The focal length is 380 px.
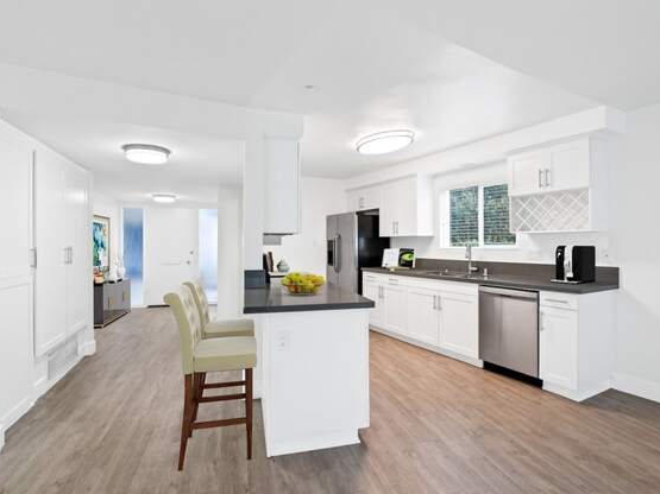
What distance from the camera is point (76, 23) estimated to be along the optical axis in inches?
76.8

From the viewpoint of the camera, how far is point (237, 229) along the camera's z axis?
5365 mm

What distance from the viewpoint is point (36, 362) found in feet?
10.6

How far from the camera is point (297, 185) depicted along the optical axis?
131 inches

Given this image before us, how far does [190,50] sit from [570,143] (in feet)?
10.7

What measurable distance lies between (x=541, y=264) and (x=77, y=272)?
4.91 m

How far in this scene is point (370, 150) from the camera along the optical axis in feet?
13.2

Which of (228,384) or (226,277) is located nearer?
(228,384)

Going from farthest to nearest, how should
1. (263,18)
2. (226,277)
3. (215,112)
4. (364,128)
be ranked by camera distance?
1. (226,277)
2. (364,128)
3. (215,112)
4. (263,18)

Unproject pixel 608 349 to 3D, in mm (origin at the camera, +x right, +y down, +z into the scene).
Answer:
(2467, 911, 3321)

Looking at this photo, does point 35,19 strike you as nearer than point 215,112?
Yes

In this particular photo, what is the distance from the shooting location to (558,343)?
319cm

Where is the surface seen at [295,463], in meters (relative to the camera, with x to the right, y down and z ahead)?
(-0.20, 1.27, 2.24)

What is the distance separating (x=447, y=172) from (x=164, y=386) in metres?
4.12

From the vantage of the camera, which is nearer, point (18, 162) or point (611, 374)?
point (18, 162)

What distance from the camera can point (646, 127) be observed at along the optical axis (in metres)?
3.19

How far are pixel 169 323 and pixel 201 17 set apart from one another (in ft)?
17.4

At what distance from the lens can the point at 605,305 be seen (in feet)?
10.8

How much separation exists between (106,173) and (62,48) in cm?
264

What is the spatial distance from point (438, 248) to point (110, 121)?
413 cm

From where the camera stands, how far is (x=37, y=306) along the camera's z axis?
124 inches

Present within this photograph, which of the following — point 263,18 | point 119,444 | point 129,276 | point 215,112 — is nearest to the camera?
point 263,18

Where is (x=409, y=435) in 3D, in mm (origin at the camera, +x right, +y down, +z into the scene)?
(538, 1266, 2552)
